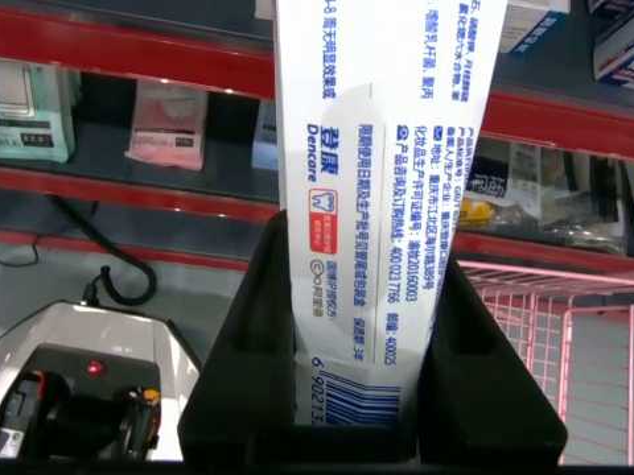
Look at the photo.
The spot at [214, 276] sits 45 inches from the camera.
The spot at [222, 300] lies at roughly 45 inches from the camera.
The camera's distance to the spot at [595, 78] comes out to 13 inches.
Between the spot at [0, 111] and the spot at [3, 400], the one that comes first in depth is the spot at [0, 111].
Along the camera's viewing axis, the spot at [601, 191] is 29 inches out.
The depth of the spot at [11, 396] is 34 inches.
